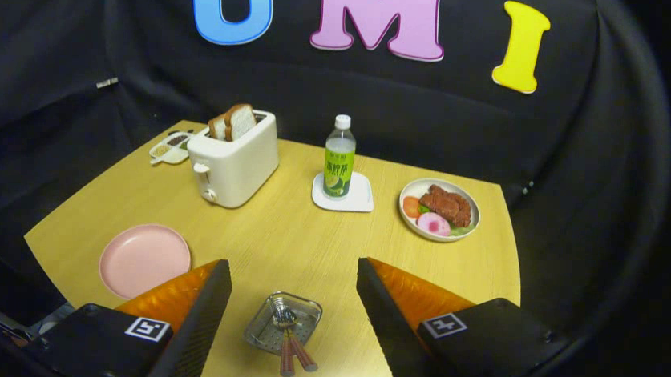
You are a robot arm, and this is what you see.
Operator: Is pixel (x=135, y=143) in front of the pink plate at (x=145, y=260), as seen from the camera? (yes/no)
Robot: no
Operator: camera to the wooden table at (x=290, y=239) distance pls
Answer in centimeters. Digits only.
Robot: 52.8
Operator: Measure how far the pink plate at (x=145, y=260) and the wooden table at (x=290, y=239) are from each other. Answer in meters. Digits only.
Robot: 0.315
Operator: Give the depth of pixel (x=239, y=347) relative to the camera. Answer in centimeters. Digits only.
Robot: 32.5
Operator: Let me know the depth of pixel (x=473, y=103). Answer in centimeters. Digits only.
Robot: 63.5
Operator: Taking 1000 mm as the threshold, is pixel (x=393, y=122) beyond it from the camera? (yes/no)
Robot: no
